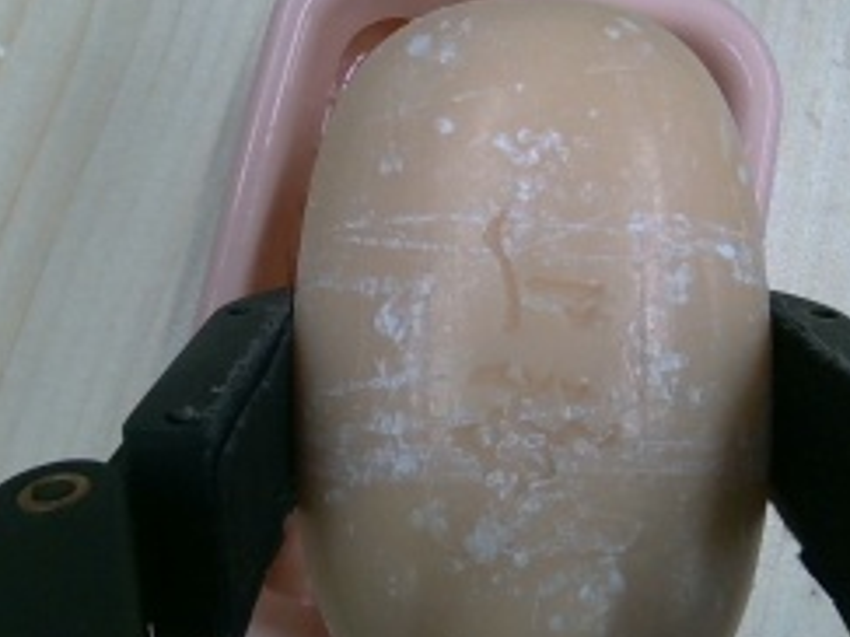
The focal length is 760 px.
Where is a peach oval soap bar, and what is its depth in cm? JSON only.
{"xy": [533, 295], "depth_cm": 7.5}
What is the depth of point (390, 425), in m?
0.075
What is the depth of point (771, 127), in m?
0.123
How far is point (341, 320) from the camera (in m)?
0.079
